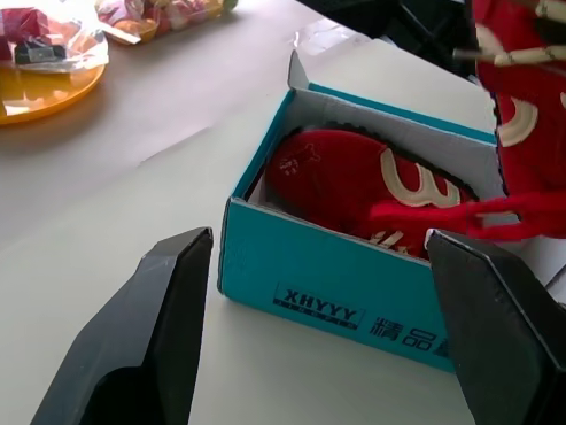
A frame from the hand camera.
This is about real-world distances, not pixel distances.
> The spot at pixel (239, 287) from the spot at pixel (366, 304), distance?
Around 3 in.
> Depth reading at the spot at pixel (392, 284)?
Around 9 in.
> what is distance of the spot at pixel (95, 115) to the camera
Around 16 in.
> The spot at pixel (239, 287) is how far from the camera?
Around 10 in.
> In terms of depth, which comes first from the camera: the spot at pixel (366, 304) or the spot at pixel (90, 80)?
The spot at pixel (366, 304).
